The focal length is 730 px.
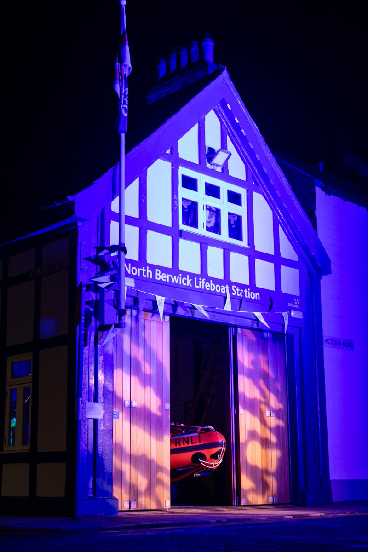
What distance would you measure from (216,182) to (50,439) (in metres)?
6.07

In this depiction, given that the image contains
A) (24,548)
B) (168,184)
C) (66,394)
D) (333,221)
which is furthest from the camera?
(333,221)

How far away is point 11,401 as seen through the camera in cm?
1248

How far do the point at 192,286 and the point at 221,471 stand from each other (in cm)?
522

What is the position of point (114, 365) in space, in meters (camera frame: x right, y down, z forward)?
(-1.15, 1.47, 12.02)

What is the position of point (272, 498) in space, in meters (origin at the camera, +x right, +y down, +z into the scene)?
(1.76, 4.44, 14.52)

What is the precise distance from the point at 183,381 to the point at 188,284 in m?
6.30

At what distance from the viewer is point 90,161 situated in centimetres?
1384

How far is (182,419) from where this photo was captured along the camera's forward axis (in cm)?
1888

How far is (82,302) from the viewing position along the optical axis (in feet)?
37.9

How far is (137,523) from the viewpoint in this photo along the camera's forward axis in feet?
31.4

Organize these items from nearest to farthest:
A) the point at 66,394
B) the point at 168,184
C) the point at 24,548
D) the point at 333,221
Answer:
the point at 24,548 < the point at 66,394 < the point at 168,184 < the point at 333,221

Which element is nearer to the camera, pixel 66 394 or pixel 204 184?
pixel 66 394

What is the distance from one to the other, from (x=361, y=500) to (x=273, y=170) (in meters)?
7.45

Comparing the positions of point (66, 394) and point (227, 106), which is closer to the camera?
point (66, 394)

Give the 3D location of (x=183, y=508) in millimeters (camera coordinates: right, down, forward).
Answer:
(-4, 4209, 13188)

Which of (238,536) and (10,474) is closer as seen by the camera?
(238,536)

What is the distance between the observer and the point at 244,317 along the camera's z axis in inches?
569

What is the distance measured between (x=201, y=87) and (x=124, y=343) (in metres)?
5.64

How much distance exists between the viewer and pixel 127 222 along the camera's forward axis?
12.7m

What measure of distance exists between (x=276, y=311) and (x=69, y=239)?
5.08 metres

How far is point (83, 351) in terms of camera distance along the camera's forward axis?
1138 centimetres

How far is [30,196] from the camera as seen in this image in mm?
13461
